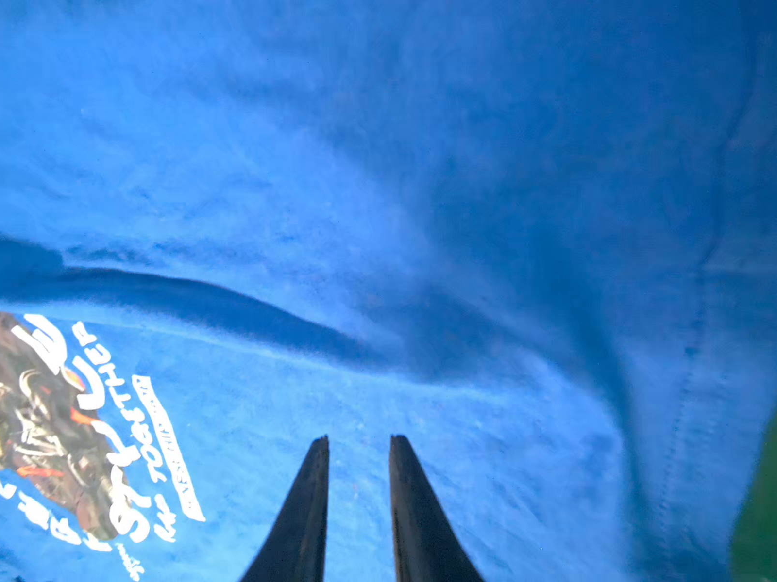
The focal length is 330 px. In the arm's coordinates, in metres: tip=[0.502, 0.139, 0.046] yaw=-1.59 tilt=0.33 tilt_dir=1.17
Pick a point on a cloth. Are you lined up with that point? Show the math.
Cloth: at (441, 252)
Spot straight below the gripper: (376, 386)
Gap right in the image ≈ 0.019 m
Gap up in the image ≈ 0.049 m
Image right, in the arm's axes = (cos(yaw), sin(yaw)) = (cos(-1.59), sin(-1.59)) = (-0.019, -1.000)
Image up, in the arm's axes = (-sin(yaw), cos(yaw)) = (1.000, -0.019)
Move = gap right × image right + gap up × image up = 0.019 × (-0.019, -1.000) + 0.049 × (1.000, -0.019) = (0.049, -0.020) m
Target = tip + move = (0.502, 0.139) + (0.049, -0.020) = (0.551, 0.119) m
Length of the move = √(0.049² + (-0.020)²) = 0.053 m
Lined up (within 0.02 m)? 0.053 ≥ 0.02, so no
